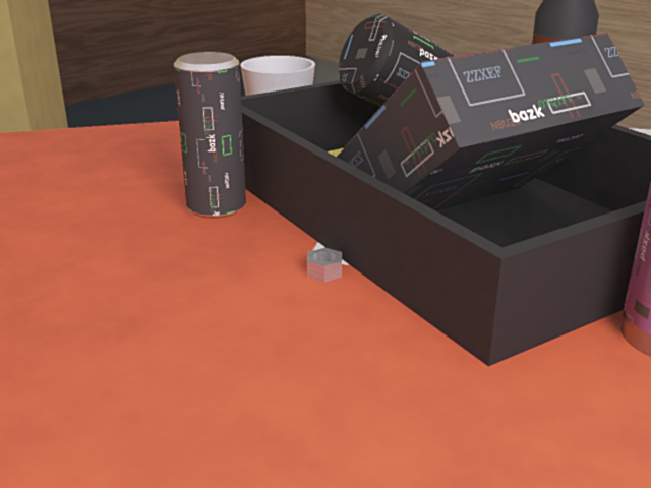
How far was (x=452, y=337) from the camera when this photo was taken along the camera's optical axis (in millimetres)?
486

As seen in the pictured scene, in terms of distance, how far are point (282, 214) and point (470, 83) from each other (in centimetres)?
21.6

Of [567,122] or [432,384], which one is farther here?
[567,122]

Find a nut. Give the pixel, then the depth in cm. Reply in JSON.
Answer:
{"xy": [324, 264], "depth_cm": 55.0}

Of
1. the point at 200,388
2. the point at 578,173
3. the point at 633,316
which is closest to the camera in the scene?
the point at 200,388

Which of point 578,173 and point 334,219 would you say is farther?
point 578,173

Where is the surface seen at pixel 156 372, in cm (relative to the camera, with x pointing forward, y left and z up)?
(45.6, 10.3, -7.8)

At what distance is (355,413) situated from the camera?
0.422 metres

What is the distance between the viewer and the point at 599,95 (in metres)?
0.559

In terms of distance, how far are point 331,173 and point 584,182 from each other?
0.257m

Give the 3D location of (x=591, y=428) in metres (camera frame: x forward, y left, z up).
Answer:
(0.411, -0.146, -0.101)

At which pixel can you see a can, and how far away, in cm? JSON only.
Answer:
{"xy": [211, 133], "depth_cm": 61.5}

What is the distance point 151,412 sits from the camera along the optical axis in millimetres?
423

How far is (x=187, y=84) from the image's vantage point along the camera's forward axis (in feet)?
1.968

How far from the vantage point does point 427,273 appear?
0.492 metres

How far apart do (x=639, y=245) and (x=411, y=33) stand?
0.323 m

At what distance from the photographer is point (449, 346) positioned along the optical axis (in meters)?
0.481

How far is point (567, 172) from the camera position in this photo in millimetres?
696

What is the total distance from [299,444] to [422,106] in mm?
243

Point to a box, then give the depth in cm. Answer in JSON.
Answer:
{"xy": [493, 119], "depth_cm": 50.8}
